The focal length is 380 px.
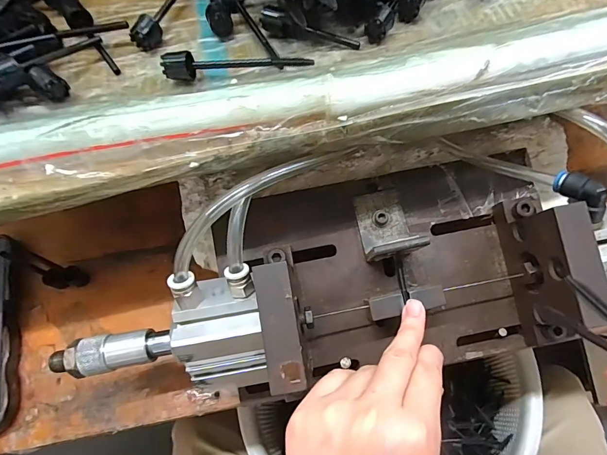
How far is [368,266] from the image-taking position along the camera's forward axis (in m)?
0.274

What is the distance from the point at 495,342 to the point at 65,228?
38.0cm

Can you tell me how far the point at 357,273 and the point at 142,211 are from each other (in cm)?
21.2

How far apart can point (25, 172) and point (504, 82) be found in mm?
265

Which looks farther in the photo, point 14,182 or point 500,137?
point 500,137

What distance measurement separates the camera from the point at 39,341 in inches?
12.50

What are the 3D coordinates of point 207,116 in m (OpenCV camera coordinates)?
(-0.049, -0.057, 0.205)

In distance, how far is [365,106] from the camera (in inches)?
8.17

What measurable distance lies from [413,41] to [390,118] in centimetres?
6.4

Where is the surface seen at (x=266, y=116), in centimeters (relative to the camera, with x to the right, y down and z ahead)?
(-1.9, -5.9, 20.7)

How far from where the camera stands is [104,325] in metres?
0.322

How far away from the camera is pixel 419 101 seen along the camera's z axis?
20.7 centimetres

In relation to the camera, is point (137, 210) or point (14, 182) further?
point (137, 210)

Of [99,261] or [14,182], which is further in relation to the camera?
[99,261]

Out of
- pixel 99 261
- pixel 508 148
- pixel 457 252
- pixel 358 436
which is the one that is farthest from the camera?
pixel 99 261

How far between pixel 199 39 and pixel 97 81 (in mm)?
68

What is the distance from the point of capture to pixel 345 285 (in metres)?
0.273

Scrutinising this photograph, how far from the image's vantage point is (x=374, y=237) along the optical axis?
272mm

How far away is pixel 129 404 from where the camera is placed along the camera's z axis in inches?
11.29

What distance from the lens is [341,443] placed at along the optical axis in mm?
156

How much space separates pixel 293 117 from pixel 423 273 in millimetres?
147

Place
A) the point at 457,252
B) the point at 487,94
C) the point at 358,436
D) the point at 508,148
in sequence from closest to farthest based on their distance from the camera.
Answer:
the point at 358,436 → the point at 487,94 → the point at 457,252 → the point at 508,148

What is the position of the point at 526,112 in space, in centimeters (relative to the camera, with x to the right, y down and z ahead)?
(13.3, -6.8, 21.7)
